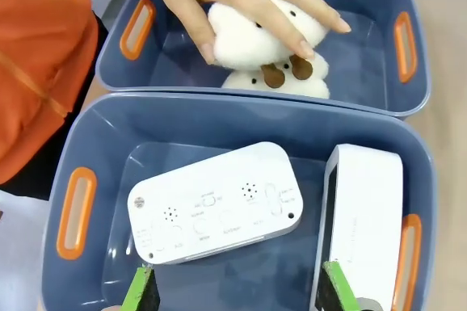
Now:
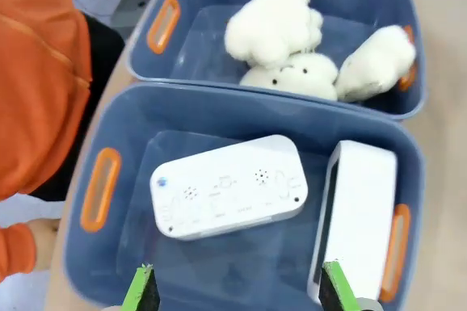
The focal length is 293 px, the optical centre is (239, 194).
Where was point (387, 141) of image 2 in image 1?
[390, 142]
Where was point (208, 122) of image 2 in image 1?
[189, 132]
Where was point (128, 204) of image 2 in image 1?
[109, 226]
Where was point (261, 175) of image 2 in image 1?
[249, 190]
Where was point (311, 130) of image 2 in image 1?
[304, 134]
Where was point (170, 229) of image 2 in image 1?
[151, 255]
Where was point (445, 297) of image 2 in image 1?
[459, 308]
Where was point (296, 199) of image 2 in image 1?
[291, 215]
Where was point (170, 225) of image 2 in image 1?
[150, 252]
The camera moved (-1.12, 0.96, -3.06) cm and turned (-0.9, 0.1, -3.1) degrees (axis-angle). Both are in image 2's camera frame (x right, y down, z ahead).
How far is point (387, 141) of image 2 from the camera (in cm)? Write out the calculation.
In image 1: (390, 142)
Lens distortion: too large to triangulate
Depth by eye ≈ 22.8 cm
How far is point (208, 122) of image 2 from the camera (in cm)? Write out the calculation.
In image 1: (189, 132)
Lens distortion: small
Corrected for the turn = (189, 132) rotated by (0.9, -0.1, 3.1) degrees = (192, 125)
Disparity in x = 192 − 208 = -16 px
Pixels from centre = 192 − 239 = -47 px
Depth = (focal length × move right − pixels from centre × move ahead) ÷ disparity = (293 × (-1.12) − (-47) × (-3.06)) ÷ (-16) = (-328.16 − 143.82) ÷ (-16) = -471.98 ÷ (-16) = 29.5 cm
